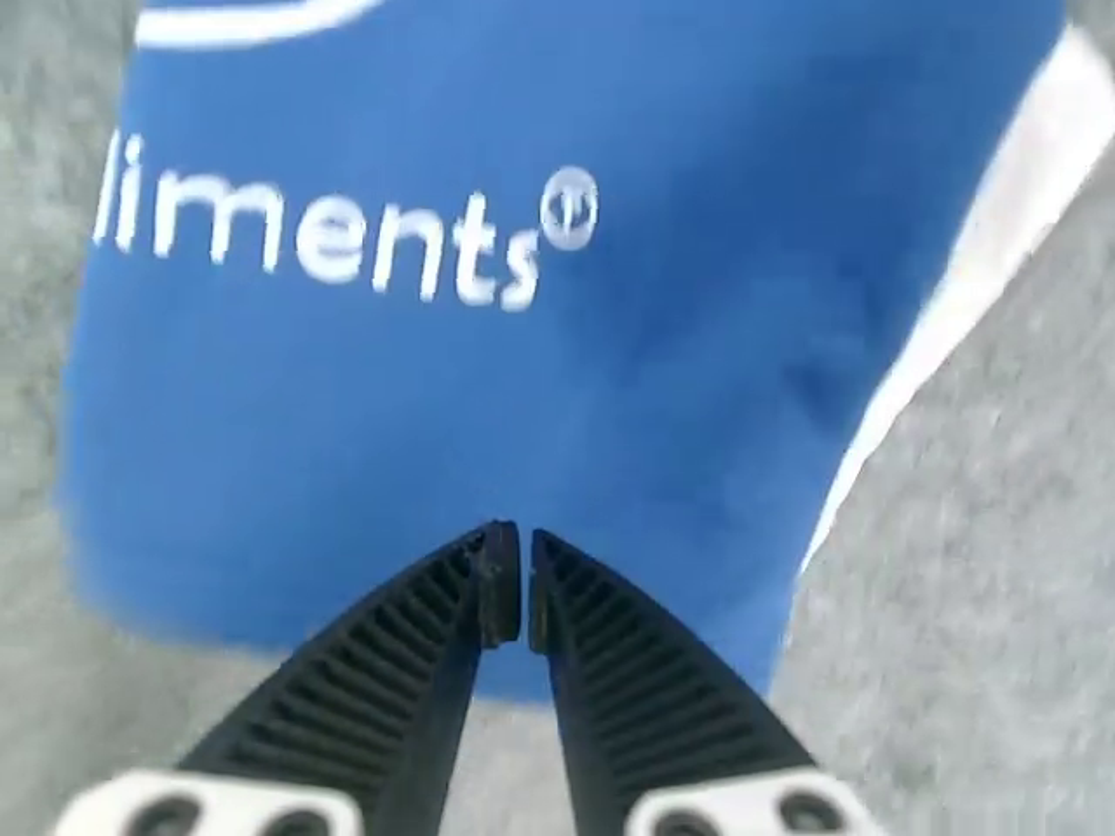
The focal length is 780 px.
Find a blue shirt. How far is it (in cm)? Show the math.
Location: (582, 269)
Edge pixels: (87, 278), (901, 343)
Size in the image = sqrt((901 - 87)**2 + (343 - 278)**2) = 817 px
Real size ~ 14.4 cm
Distance = focal length * real size / size in the image = 780 * 14.4 / 817 = 13.7 cm
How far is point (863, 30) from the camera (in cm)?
12.6
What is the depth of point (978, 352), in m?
0.197
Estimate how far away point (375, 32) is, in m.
0.132
